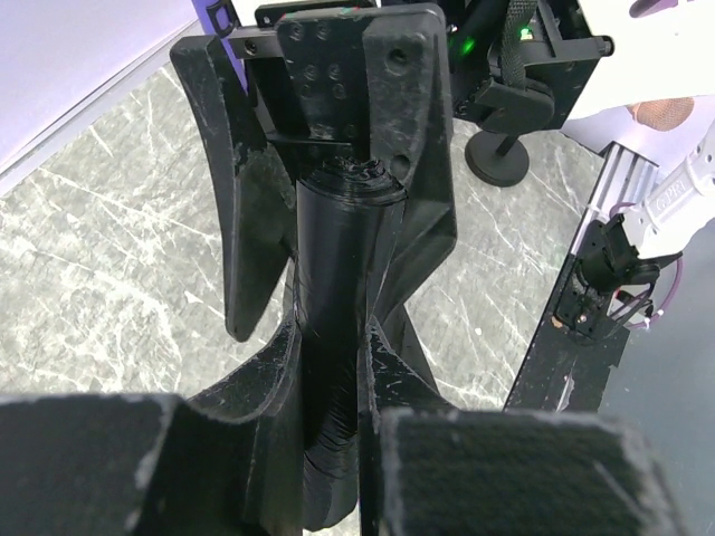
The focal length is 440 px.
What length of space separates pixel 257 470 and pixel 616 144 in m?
0.927

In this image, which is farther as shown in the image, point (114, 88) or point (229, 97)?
point (114, 88)

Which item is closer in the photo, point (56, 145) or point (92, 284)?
point (92, 284)

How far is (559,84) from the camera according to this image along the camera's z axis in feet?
0.793

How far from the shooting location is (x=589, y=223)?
713 mm

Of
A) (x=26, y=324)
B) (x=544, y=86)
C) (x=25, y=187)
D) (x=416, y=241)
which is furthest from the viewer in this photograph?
(x=25, y=187)

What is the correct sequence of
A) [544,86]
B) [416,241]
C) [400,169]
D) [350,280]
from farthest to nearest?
[544,86], [416,241], [400,169], [350,280]

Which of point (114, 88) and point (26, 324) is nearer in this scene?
point (26, 324)

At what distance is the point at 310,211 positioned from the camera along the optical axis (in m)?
0.101

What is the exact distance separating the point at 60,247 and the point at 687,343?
0.894m

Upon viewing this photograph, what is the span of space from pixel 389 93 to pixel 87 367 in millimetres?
519

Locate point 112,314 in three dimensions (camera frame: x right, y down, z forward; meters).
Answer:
(-0.301, 0.054, 0.536)

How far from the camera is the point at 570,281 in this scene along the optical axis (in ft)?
2.148

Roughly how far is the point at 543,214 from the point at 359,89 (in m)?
0.626

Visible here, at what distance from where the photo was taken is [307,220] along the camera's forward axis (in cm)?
10.3

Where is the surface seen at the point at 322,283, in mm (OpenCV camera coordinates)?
(-8, 3, 107)

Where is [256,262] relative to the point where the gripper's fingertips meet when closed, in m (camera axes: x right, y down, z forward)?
(-0.038, -0.021, 0.045)

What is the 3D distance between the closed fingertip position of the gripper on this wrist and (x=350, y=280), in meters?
0.046

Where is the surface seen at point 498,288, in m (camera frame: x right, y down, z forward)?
(0.209, 0.026, 0.639)

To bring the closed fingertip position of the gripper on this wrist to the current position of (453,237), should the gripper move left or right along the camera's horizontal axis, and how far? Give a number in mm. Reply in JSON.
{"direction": "right", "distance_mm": 50}

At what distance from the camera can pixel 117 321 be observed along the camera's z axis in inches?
20.99

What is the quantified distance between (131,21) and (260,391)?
777 mm

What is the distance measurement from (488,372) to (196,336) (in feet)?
1.260

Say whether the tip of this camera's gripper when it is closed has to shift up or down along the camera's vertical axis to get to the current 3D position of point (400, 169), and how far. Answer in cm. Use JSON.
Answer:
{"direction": "up", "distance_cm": 5.3}

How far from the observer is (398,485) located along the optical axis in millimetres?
30

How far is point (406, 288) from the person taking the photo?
7.42 inches

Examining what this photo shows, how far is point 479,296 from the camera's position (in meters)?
0.629
